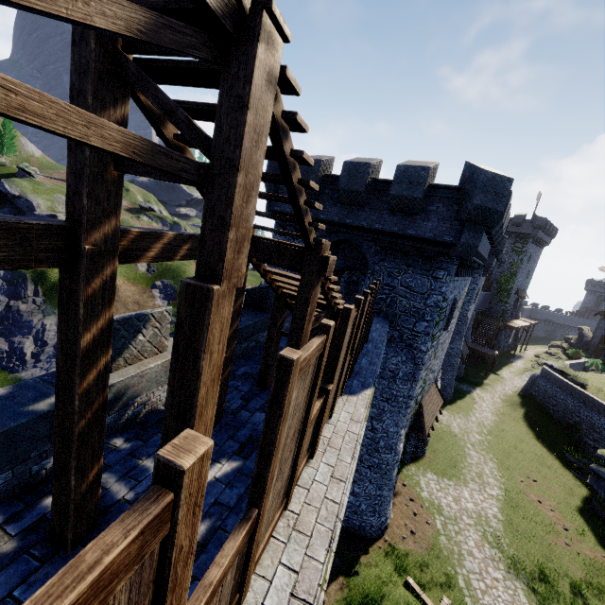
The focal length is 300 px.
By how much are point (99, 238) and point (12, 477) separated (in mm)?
3521

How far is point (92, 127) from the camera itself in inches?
54.2

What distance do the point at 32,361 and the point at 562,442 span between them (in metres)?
48.8

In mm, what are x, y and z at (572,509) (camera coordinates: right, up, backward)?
(17621, -13486, -19750)

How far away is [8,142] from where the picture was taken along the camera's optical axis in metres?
54.9

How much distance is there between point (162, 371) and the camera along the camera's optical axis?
5992 mm

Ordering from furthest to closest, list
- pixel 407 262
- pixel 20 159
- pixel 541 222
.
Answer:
pixel 20 159
pixel 541 222
pixel 407 262

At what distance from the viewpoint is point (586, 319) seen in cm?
7850

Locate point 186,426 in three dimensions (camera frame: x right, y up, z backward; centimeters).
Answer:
(-94, -101, -245)

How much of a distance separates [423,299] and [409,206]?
3.98 m

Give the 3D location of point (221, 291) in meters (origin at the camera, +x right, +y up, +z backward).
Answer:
(-0.62, 0.08, -2.31)

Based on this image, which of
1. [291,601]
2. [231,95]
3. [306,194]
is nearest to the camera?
[231,95]

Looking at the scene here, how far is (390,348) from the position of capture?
1401 cm

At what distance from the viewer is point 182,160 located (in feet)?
6.32

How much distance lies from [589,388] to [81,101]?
43543 mm

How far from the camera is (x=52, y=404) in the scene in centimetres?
419

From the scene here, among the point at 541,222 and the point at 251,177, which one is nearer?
the point at 251,177

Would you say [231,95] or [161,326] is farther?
[161,326]

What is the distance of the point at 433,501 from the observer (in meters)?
17.9

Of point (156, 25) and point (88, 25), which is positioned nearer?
point (88, 25)

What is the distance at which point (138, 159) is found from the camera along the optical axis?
164 centimetres

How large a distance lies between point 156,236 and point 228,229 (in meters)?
1.97

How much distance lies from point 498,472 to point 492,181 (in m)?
21.2
